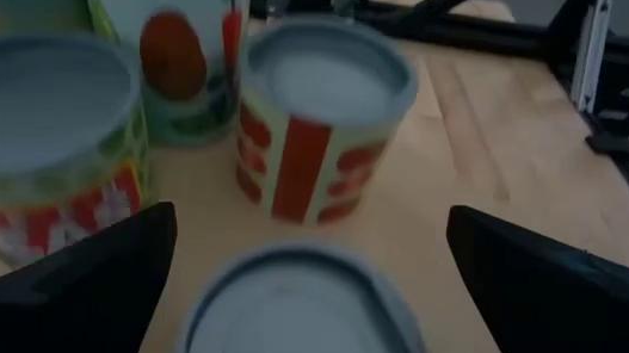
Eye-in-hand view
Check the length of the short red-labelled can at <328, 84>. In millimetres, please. It measures roughly 83 millimetres.
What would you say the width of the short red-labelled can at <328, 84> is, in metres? It's about 0.05 metres across.
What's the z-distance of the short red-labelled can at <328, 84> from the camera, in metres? Roughly 0.13 metres.
